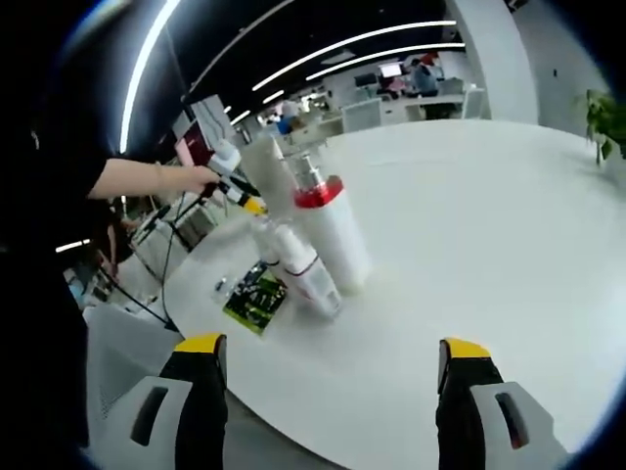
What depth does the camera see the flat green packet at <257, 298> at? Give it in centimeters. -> 28.1
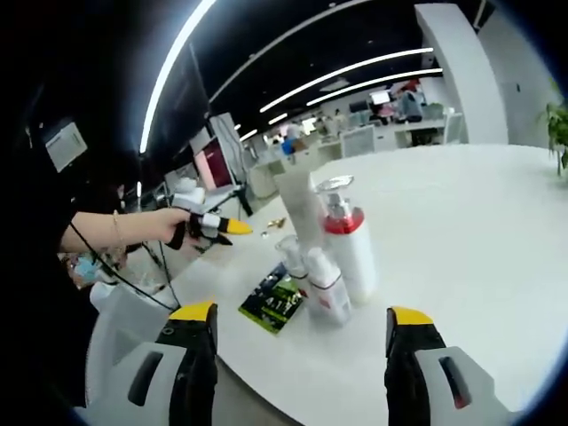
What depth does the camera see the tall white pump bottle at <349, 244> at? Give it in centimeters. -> 18.5
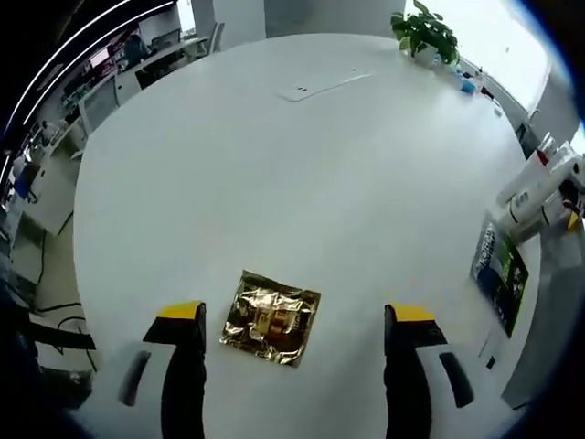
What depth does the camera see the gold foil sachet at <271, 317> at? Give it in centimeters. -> 13.7
